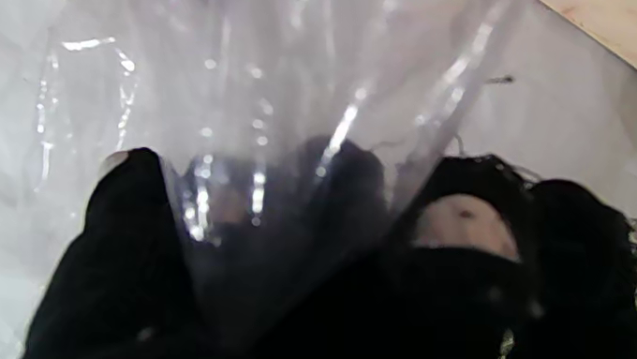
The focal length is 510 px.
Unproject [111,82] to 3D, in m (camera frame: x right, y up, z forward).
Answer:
(-0.185, 0.088, 0.451)

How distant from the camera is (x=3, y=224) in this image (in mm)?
450

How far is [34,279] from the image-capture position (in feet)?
1.50

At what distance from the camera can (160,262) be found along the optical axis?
89 mm

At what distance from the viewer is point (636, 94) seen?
1.692ft

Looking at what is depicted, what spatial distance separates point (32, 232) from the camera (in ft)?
1.49

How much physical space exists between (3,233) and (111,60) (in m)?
0.18

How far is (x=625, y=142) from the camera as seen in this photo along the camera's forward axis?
521 mm

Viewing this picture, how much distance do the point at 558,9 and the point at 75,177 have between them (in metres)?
0.47

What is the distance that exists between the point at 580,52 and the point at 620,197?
153 millimetres

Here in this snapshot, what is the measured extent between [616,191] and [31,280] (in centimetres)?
56.7

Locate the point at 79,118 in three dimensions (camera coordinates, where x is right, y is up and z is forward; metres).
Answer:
(-0.213, 0.055, 0.450)

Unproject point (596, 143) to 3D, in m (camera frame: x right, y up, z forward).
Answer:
(0.280, 0.037, 0.516)

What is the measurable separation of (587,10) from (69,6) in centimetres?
45.2

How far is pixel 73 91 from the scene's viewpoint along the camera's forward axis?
0.45 metres

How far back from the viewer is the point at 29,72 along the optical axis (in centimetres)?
43.3

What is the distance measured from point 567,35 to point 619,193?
0.17 meters

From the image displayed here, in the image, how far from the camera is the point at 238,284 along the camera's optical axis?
92 millimetres
